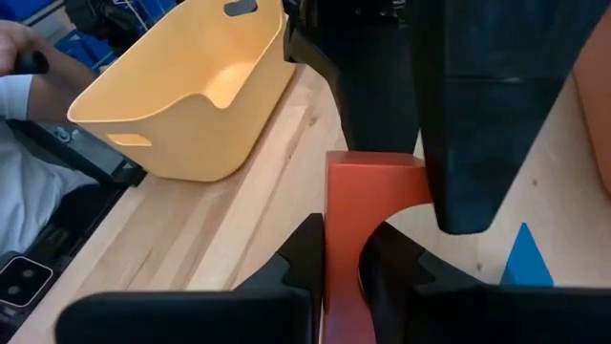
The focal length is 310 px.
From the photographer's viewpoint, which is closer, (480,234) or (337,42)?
(337,42)

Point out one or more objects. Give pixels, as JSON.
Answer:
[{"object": "curved hollow", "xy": [390, 218]}]

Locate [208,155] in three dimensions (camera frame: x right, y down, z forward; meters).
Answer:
(-0.105, -0.020, 0.328)

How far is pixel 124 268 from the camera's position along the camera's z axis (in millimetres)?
328

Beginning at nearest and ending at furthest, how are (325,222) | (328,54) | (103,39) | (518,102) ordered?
(518,102)
(325,222)
(328,54)
(103,39)

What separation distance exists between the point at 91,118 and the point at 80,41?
3.53 metres

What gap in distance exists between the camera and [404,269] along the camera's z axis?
65 mm

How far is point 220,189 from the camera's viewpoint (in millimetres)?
357

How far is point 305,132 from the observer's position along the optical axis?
1.217ft

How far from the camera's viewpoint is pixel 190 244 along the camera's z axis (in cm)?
31.8

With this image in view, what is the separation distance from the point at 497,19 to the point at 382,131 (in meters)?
0.06

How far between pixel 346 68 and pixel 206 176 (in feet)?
0.89

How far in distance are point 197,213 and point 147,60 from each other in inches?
9.25

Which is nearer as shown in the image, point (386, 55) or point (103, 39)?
point (386, 55)

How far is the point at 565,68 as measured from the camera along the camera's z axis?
0.205 feet

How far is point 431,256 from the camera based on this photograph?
0.233 ft

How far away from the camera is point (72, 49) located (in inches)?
116.21

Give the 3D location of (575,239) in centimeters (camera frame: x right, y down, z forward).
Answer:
(18.2, 4.5, 20.7)
